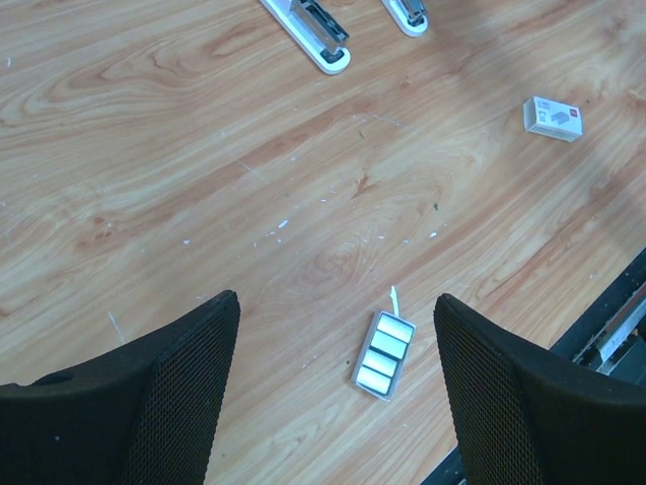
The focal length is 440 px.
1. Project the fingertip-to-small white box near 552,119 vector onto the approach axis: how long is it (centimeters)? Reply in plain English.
Along where the gripper points, the separation between its tips and the small white box near 552,119 is 28.1 cm.
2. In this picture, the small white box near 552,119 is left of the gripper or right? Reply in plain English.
To bring the tool in line with the small white box near 552,119, nudge it right.
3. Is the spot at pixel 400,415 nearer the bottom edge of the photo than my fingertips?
Yes.
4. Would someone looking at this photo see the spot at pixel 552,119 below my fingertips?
No.
